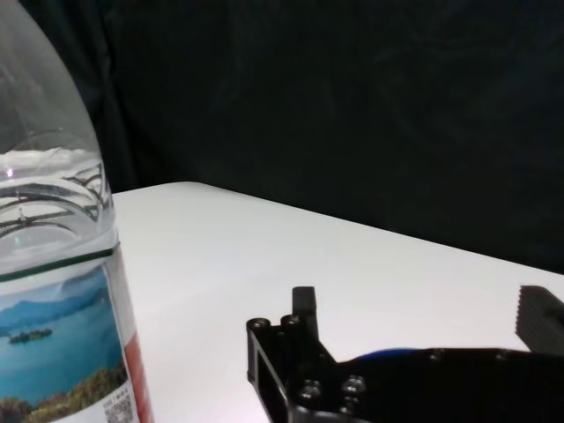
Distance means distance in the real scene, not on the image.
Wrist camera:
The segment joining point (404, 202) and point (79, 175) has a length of 15.8 inches.
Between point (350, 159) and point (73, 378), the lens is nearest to point (73, 378).
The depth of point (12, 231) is 5.6 inches.
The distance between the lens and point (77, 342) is 6.2 inches.
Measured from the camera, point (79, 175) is 6.1 inches away.
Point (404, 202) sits 20.5 inches from the camera.
